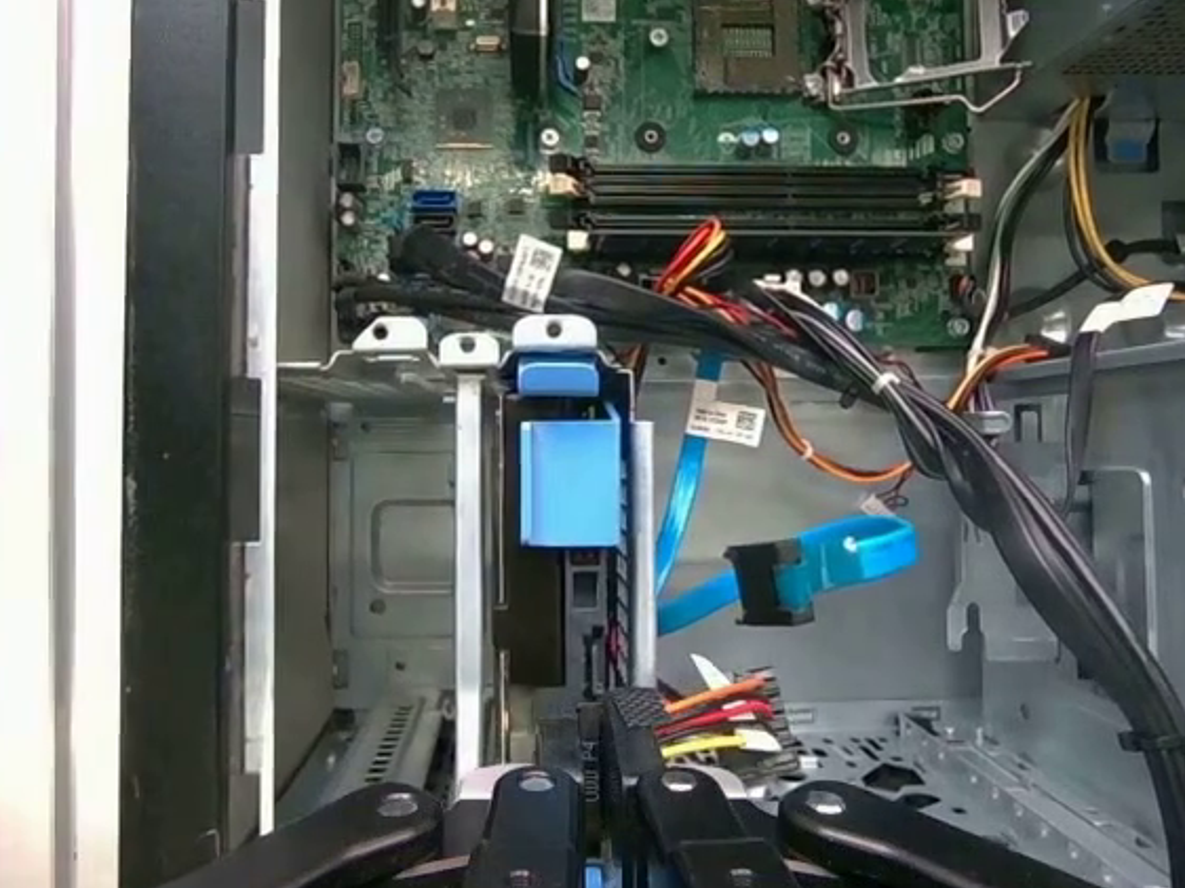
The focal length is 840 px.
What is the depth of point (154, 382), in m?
0.157
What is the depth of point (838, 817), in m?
0.104
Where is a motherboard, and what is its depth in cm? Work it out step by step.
Pixel: (578, 70)
Edge pixels: (340, 119), (966, 119)
Apparent size = 966 - 340 = 626 px
Real size ≈ 24.2 cm
Distance = focal length * real size / apparent size = 840 * 24.2 / 626 = 32.5 cm
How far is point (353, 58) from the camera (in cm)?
32.0
